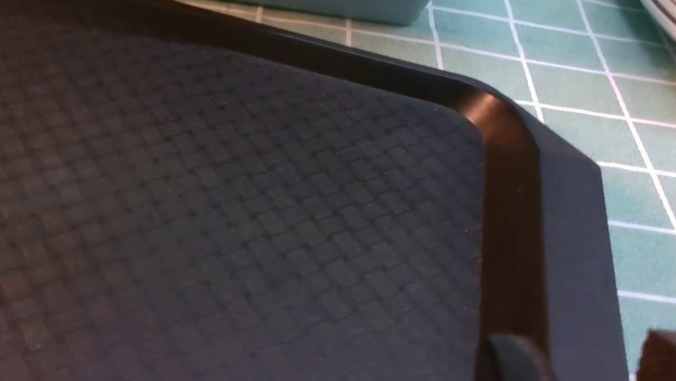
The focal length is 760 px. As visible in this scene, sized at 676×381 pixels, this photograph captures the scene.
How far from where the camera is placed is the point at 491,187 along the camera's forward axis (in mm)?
324

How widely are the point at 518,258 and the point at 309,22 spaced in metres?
0.188

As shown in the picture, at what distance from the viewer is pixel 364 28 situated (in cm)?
40.9

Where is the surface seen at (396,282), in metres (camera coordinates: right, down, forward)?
(0.021, 0.033, 0.276)

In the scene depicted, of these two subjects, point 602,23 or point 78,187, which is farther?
point 602,23

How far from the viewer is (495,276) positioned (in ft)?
0.933

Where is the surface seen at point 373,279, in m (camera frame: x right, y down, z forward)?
(0.013, 0.032, 0.276)

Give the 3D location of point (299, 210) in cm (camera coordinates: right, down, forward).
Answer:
(-1.5, 0.8, 29.4)

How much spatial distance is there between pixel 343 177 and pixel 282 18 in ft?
0.414

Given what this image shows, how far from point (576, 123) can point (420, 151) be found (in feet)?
0.318

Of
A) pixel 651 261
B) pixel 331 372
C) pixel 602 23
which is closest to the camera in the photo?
pixel 331 372

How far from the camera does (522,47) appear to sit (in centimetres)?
42.9

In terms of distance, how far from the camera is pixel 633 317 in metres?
0.296

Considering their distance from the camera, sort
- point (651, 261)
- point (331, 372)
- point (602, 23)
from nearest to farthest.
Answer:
point (331, 372) < point (651, 261) < point (602, 23)

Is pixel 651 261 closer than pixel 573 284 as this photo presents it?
No

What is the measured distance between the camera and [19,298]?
239 mm

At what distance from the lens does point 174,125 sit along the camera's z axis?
31.5cm

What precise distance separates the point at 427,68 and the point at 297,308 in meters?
0.157

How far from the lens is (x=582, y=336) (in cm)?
23.6

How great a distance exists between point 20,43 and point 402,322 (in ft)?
0.682

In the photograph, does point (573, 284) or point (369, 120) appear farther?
point (369, 120)

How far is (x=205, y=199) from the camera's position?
0.288 m

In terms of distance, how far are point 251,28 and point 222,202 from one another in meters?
0.112
